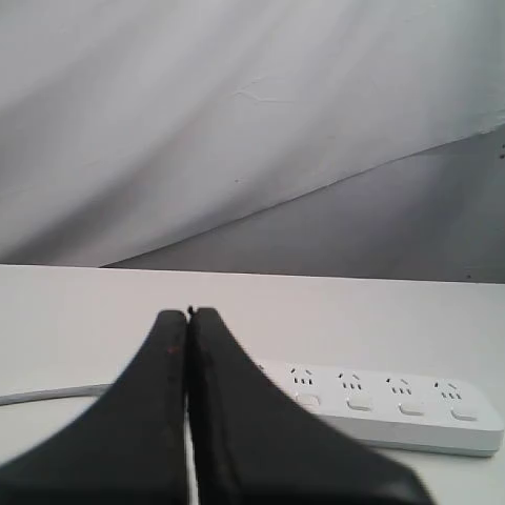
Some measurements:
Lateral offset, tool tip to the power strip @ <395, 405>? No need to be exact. Right by 0.17 metres
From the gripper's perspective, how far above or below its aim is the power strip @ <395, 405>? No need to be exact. Down by 0.21 metres
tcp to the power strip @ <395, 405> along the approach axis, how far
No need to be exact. 0.25 metres
